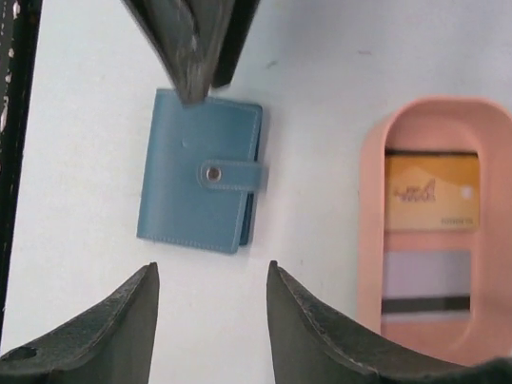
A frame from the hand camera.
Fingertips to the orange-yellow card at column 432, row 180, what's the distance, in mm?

229 mm.

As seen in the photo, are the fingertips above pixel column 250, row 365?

Yes.

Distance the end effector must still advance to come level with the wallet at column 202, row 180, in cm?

11.8 cm.

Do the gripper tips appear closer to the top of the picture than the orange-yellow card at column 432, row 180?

No.

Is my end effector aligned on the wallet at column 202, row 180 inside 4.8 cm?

No.

